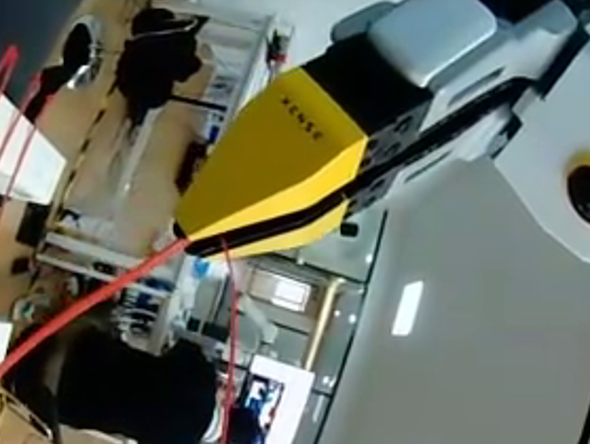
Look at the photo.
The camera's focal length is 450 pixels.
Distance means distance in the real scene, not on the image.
How far off is point (117, 144) from point (267, 294)? Reply in plain English.
=> Measured point to point, point (267, 294) and point (117, 144) are 3.84 meters apart.
Can you tell how far point (79, 189) is from the camera? Reply in plain English.
=> Along the camera's viewing axis, point (79, 189) is 2.18 meters out.
Let me know the depth of point (582, 165). Reply in plain English.
=> Point (582, 165) is at a depth of 0.13 meters.
For this image, determine the depth of point (415, 256). Reply in plain English.
=> Point (415, 256) has a depth from the camera of 5.29 meters.
So how far away from us is point (521, 375) in this picture? Reply in plain English.
=> The scene depth at point (521, 375) is 2.24 meters.
Guess how far point (478, 383) is from the lens. Reply in plain English.
=> Point (478, 383) sits 2.68 meters from the camera.
